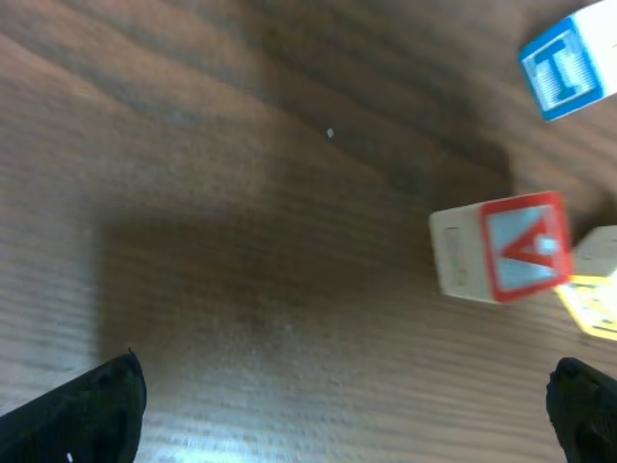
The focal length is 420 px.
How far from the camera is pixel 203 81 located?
0.135 metres

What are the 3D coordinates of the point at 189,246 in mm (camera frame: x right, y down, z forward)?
(-36, 5, 131)

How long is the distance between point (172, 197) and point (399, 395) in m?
0.098

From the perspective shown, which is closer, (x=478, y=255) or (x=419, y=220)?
(x=478, y=255)

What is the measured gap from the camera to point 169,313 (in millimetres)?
129

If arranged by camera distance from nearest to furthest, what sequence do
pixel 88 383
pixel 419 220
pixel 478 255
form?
1. pixel 88 383
2. pixel 478 255
3. pixel 419 220

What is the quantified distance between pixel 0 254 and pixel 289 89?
0.097 metres

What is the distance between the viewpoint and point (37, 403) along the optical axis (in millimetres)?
73

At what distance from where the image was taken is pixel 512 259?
0.117m

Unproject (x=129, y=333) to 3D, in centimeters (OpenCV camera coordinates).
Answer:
(-5.2, 3.0, 12.7)

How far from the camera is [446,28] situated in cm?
15.2

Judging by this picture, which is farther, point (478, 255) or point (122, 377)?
point (478, 255)

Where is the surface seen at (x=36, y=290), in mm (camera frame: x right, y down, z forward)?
(-76, 16, 124)

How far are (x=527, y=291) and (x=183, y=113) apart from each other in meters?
0.118

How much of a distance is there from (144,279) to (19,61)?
0.236ft

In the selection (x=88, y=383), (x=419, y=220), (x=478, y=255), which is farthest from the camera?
(x=419, y=220)

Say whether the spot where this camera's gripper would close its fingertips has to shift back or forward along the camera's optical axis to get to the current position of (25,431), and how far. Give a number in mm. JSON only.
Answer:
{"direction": "back", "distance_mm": 29}

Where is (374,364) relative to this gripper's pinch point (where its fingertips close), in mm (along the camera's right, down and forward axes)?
(14, 11, 44)

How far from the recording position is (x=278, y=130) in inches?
5.46

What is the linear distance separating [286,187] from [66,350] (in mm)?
79

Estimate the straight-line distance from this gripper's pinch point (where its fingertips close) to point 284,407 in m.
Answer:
0.047

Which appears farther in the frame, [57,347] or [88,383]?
[57,347]

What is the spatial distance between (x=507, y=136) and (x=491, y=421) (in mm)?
106

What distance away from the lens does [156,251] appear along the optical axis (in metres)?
0.130

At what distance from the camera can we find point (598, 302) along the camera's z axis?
0.136 metres

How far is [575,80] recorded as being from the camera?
137 mm

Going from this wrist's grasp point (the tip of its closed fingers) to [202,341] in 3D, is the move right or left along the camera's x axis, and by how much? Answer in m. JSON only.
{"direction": "left", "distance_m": 0.040}
